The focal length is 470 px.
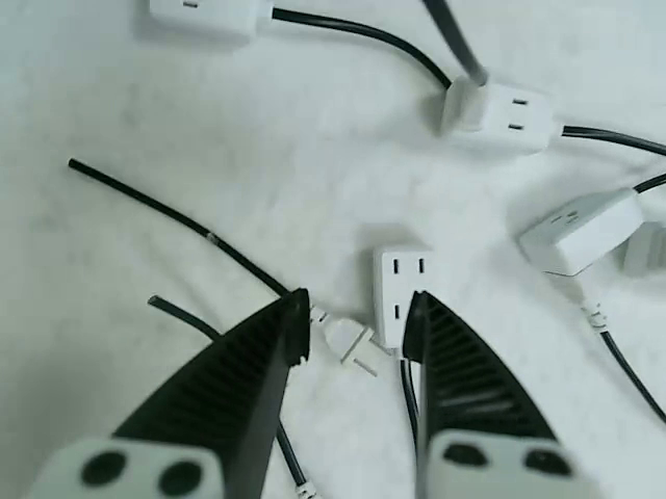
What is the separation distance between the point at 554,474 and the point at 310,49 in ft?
0.749

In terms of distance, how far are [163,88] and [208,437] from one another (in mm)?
210

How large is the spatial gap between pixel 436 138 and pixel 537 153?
0.055 metres

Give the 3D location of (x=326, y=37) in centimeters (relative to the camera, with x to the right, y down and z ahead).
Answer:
(-0.9, -11.1, 24.7)

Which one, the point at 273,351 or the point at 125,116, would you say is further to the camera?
the point at 125,116

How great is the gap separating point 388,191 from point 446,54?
0.259 feet

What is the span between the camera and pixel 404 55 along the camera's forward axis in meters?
0.249

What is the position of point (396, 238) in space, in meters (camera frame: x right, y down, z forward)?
(0.028, -0.006, 0.251)

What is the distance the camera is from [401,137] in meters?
0.250

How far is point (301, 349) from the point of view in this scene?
128 millimetres

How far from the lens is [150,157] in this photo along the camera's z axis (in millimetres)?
243

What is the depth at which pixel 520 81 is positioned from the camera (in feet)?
0.828

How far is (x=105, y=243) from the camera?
24.2cm

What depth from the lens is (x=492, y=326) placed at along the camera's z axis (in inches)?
10.00

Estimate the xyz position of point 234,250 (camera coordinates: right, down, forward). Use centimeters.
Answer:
(-5.7, 0.0, 24.3)

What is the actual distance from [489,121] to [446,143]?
27 mm

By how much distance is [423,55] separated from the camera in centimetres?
24.4

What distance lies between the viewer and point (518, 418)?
3.42 inches

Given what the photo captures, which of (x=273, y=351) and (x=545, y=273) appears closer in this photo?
(x=273, y=351)

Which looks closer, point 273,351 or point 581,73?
point 273,351

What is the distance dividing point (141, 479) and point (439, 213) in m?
0.206
